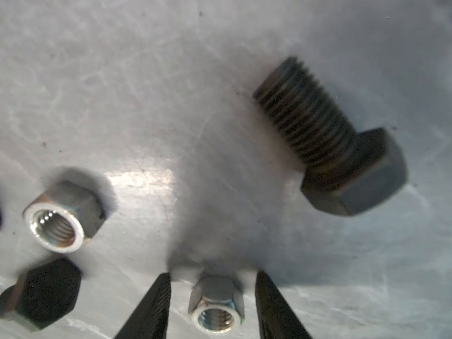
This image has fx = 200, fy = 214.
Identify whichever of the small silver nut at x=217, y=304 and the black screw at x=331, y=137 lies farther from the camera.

The small silver nut is farther.

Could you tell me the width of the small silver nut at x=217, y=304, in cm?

My estimate is 2.6 centimeters.

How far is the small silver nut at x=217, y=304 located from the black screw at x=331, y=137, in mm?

77 millimeters

